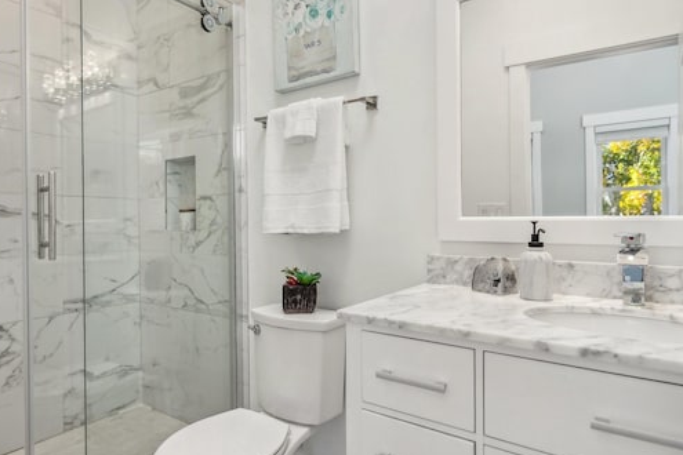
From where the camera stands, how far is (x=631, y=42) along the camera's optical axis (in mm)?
1149

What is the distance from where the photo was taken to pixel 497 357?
33.3 inches

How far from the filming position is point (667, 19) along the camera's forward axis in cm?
111

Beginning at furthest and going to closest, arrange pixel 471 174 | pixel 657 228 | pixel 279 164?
pixel 279 164
pixel 471 174
pixel 657 228

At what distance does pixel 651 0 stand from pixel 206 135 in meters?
1.55

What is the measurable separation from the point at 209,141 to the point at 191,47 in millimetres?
387

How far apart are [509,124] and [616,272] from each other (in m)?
0.51

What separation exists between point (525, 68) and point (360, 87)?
0.56 metres

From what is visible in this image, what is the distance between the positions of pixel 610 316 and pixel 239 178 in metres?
1.47

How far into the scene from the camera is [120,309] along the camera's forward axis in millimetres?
1569

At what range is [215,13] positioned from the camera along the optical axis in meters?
1.86

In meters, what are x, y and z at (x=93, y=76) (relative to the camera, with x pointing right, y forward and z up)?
(-0.85, 1.46, 0.52)

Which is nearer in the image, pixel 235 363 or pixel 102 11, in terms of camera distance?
pixel 102 11

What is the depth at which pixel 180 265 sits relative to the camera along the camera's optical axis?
5.75 ft

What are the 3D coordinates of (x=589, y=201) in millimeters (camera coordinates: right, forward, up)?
(686, 1211, 70)

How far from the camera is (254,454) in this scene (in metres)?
1.21

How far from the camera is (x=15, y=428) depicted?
6.17 feet

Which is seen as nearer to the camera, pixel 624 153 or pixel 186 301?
pixel 624 153

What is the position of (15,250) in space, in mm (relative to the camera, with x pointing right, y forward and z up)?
(-1454, 1900, -102)

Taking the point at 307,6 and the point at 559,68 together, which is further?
the point at 307,6

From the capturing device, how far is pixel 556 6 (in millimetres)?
1251

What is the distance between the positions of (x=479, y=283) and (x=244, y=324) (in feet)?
3.61

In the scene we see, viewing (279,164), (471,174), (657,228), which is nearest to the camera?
(657,228)
